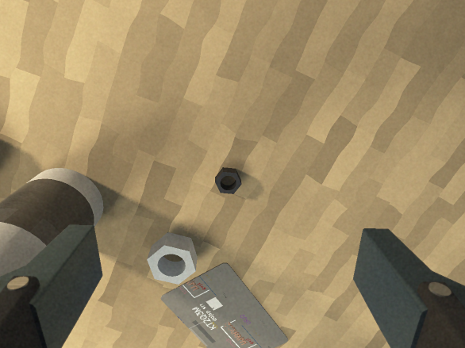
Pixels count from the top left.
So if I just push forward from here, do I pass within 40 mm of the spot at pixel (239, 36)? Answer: no
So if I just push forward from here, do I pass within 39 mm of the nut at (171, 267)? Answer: no
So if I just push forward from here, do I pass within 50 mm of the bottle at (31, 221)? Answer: no
